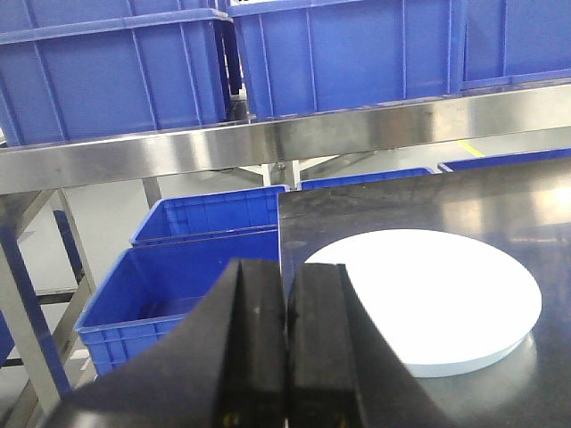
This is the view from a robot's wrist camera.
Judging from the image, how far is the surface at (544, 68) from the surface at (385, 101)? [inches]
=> A string stretched from the surface at (544, 68) to the surface at (385, 101) would measure 12.2 in.
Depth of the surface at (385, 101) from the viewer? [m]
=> The z-distance from the camera to the surface at (385, 101) is 0.657 m.
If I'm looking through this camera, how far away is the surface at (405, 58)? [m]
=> From the viewpoint of this photo, the surface at (405, 58) is 0.640 m away.
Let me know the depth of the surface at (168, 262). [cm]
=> The range from the camera to the surface at (168, 262) is 113.3 cm.
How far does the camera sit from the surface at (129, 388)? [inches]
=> Looking through the camera, the surface at (129, 388) is about 2.4 in away.
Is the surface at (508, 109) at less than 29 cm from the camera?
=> No.
